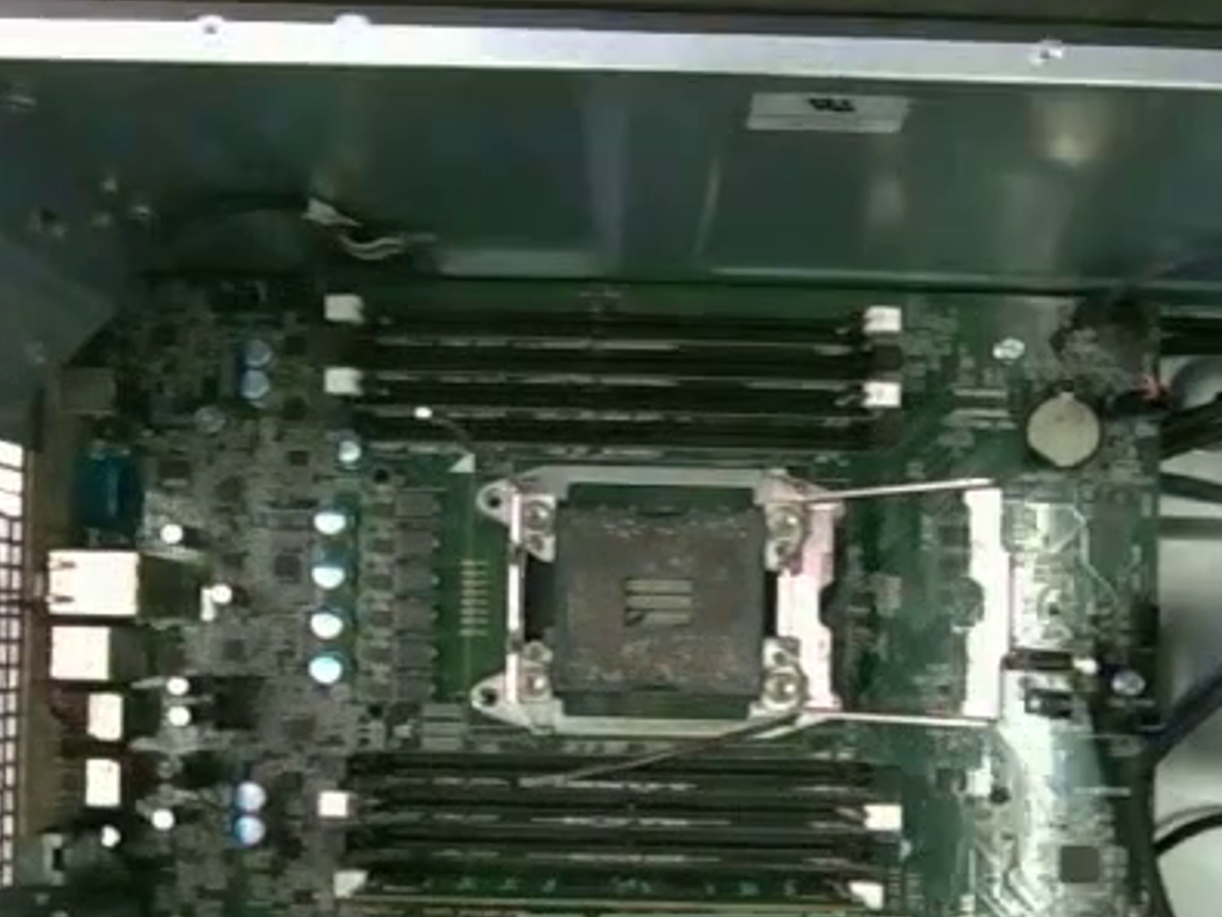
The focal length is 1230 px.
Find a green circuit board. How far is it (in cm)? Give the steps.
Pixel: (325, 455)
Endpoints: (188, 730), (1105, 749)
Size in the image = √((1105 - 188)² + (749 - 730)²) = 917 px
Real size ≈ 26.0 cm
Distance from the camera = focal length × real size / size in the image = 1230 × 26.0 / 917 = 34.9 cm
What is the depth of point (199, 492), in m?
0.348
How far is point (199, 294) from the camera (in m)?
0.348
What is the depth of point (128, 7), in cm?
20.0
